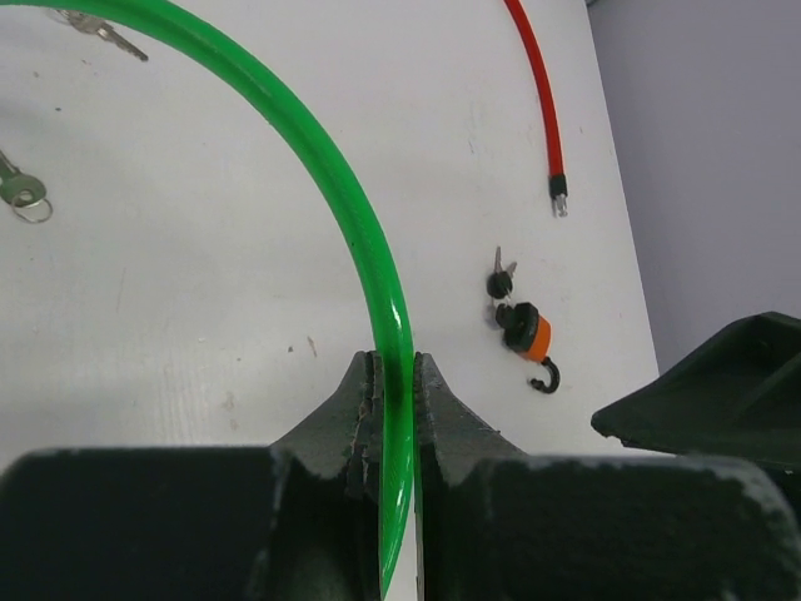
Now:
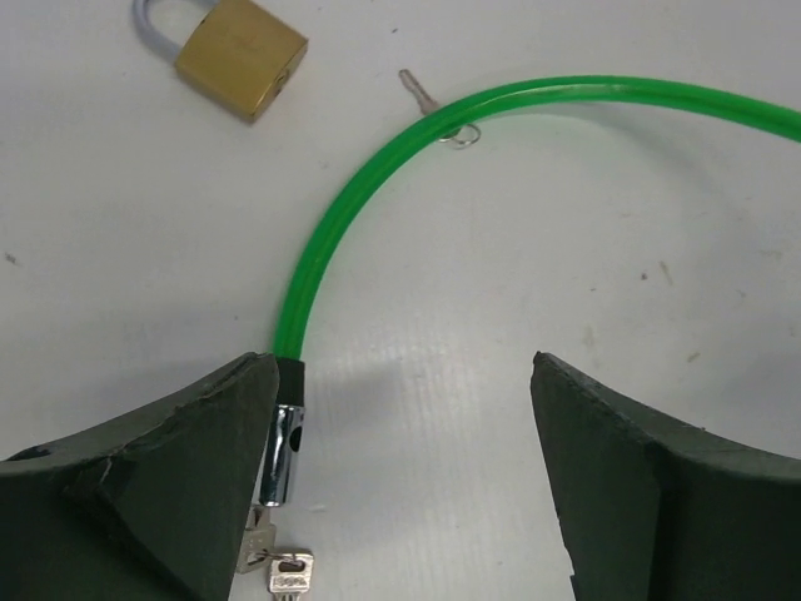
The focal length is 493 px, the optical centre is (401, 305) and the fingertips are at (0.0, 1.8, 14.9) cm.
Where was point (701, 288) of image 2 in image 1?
[343, 360]
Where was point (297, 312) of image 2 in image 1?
out of view
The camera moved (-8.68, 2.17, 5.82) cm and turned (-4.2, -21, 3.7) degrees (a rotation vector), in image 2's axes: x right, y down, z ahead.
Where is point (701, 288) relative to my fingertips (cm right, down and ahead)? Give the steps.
Same point in image 1: (343, 360)
Lens distortion: small
With the camera's turn undone = (343, 360) rotated by (4.2, 21, -3.7) degrees = (529, 322)
Disparity in x = 529 − 701 = -172 px
Pixels from centre = 529 − 401 = 128 px
Depth = (focal length × move right − pixels from centre × move ahead) ÷ disparity = (493 × (-8.68) − 128 × 5.82) ÷ (-172) = (-4279.24 − 744.96) ÷ (-172) = -5024.2 ÷ (-172) = 29.2 cm
Right of the camera ≈ 18.0 cm
Down from the camera ≈ -1.0 cm
From the fingertips = (right, down, depth) − fingertips = (18.0, -1.0, 29.2) − (0.0, 1.8, 14.9) = (18.0, -2.8, 14.3) cm
Between the fingers? no
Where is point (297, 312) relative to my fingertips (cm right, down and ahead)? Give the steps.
Same point in image 1: out of view, so can't triangulate
Depth by eye ≈ 21.4 cm
Right of the camera = (x − centre x) × depth ÷ focal length = (297 − 401) × 21.4 ÷ 493 = -4.5 cm
Down from the camera = (y − centre y) × depth ÷ focal length = (312 − 305) × 21.4 ÷ 493 = 0.3 cm
From the fingertips = (right, down, depth) − fingertips = (-4.5, 0.3, 21.4) − (0.0, 1.8, 14.9) = (-4.5, -1.5, 6.5) cm
Between the fingers? no
